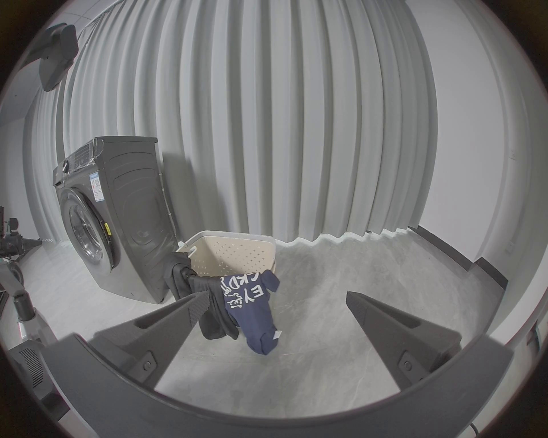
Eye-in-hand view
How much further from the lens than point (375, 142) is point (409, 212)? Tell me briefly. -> Something like 27.0 centimeters.
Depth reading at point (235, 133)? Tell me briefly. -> 82.3 centimeters from the camera.
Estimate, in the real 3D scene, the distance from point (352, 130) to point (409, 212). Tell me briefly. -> I get 101.2 centimeters.
